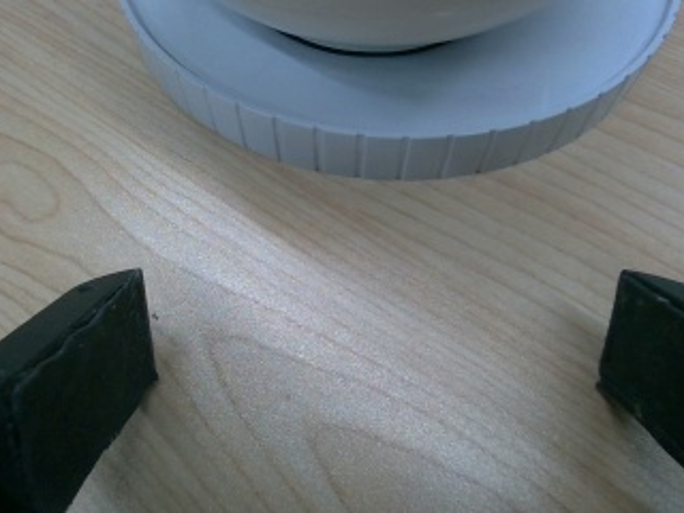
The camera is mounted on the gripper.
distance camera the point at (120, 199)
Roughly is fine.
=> Roughly 114 millimetres from the viewpoint.
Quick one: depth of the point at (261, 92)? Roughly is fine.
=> About 113 millimetres from the camera.
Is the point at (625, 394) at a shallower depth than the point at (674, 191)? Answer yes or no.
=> yes
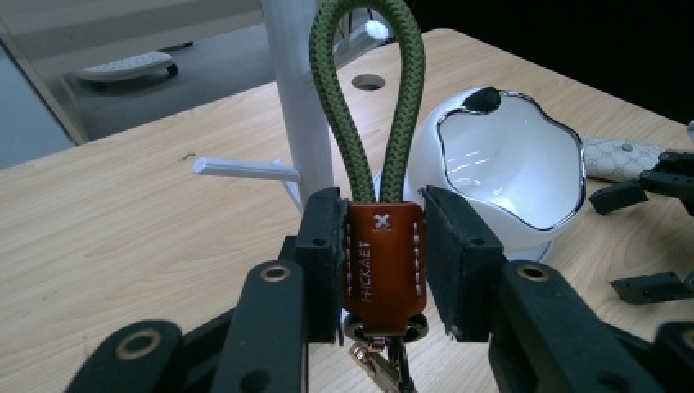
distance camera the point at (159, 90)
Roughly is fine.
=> Roughly 1731 millimetres from the viewpoint.
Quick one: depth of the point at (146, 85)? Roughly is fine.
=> About 1765 millimetres from the camera.
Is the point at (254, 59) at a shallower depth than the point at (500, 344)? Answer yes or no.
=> no
